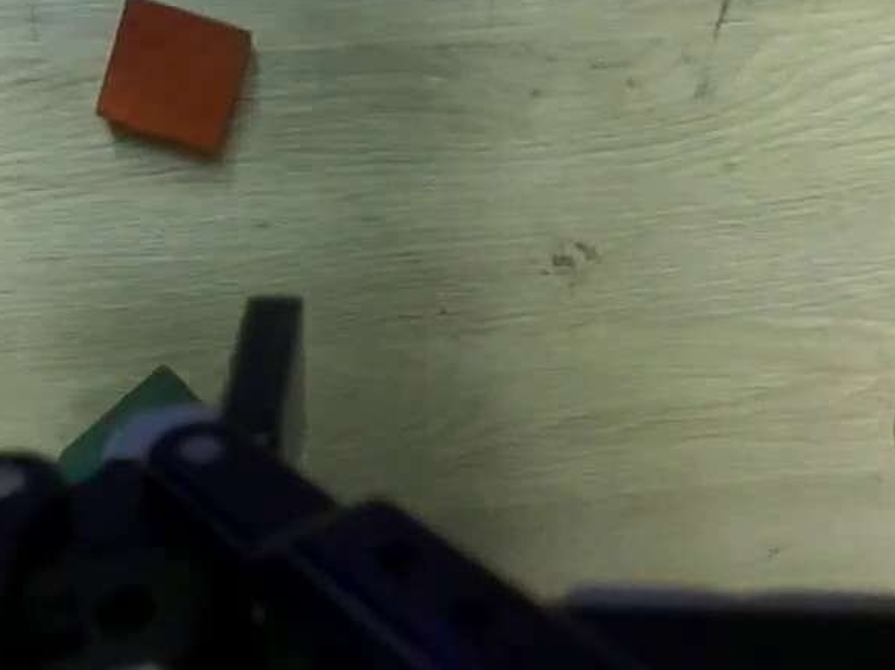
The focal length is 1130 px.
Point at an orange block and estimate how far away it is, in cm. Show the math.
Location: (180, 57)
Opposite edges: (111, 57), (239, 96)
Size in the image = √((239 − 111)² + (96 − 57)²) = 134 px
Real size ≈ 4.3 cm
Depth = focal length × real size / size in the image = 1130 × 4.3 / 134 = 36.3 cm
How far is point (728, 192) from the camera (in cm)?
41.8
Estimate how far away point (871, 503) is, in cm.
45.0
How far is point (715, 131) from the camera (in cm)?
41.3
